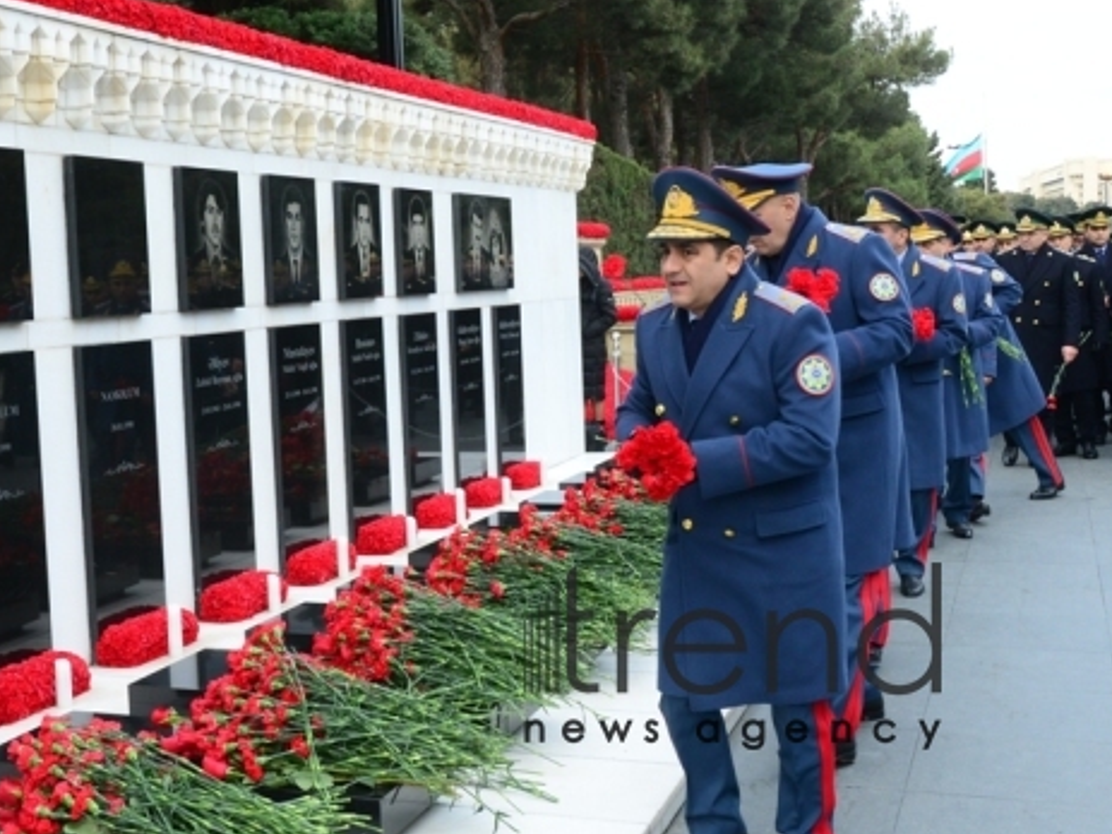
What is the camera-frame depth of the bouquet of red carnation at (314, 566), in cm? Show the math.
Opposite edges: (285, 561), (351, 548)
Physical size across the line of sight ≈ 35.6 cm
Size in the image = √((351 - 285)² + (561 - 548)²) = 67 px
Focal length ≈ 1590 px
Distance = focal length · physical size / size in the image = 1590 · 35.6 / 67 = 844.8 cm
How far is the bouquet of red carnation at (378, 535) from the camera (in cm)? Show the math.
Opposite edges: (355, 535), (407, 535)
Physical size across the line of sight ≈ 30.0 cm
Size in the image = 407 - 355 = 52 px
Distance = focal length · physical size / size in the image = 1590 · 30.0 / 52 = 917.3 cm
